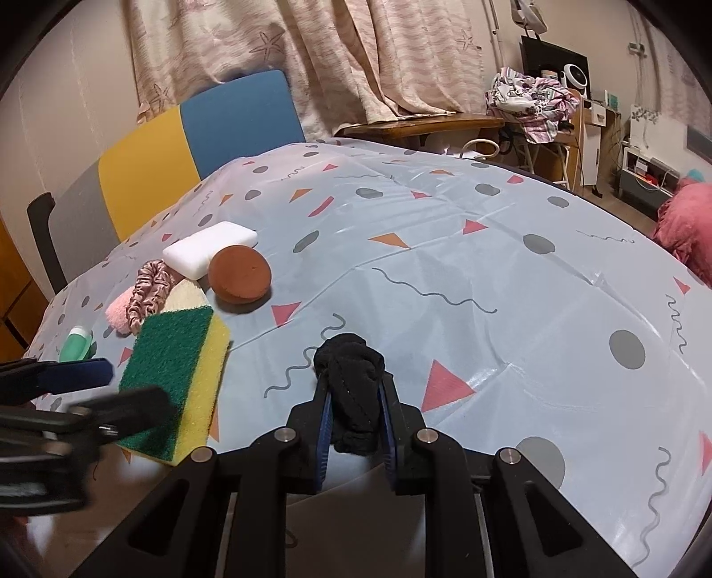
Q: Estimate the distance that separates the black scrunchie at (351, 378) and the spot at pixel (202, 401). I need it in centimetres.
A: Best guess: 9.4 centimetres.
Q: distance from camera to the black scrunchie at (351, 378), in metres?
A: I'd say 0.100 metres.
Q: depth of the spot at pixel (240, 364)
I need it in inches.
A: About 6.6 inches.
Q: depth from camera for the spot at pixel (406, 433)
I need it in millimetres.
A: Estimated at 80 millimetres.
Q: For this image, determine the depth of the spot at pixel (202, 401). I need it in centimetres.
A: 13.1 centimetres, roughly.
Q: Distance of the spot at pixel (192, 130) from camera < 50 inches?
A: yep
